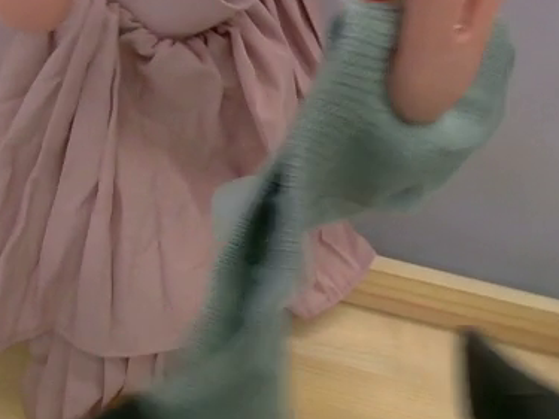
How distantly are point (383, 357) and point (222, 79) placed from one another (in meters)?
0.253

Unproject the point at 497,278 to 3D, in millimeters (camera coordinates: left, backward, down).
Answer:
(-205, -528, 64)

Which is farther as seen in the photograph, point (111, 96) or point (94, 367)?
point (94, 367)

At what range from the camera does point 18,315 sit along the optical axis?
0.310 m

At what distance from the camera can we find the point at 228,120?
30.5cm

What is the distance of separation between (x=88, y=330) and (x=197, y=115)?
0.448 feet

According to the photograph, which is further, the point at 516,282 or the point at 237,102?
the point at 516,282

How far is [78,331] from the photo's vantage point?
1.092 ft

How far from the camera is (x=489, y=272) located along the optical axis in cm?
52.7

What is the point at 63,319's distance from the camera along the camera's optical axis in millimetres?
330

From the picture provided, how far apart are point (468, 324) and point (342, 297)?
0.113 m

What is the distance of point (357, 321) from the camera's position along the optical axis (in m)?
0.464

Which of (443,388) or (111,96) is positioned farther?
(443,388)

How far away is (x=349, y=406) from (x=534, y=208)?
0.232m

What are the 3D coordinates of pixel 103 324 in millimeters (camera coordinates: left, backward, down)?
(97, -332, 64)

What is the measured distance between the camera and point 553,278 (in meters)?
0.515

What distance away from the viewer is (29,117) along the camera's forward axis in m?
0.286
